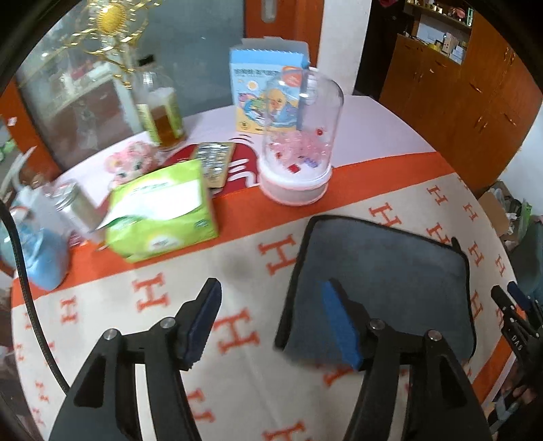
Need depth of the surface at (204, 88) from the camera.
43.9 centimetres.
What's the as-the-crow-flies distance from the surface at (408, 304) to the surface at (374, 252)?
8.4 centimetres.
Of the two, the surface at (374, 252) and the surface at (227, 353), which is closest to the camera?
The surface at (227, 353).
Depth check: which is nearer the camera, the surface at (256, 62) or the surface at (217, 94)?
The surface at (256, 62).
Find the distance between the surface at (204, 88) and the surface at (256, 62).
26.2 centimetres.
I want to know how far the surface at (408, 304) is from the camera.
20.5 centimetres.
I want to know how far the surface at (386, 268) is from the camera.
23.3 centimetres.
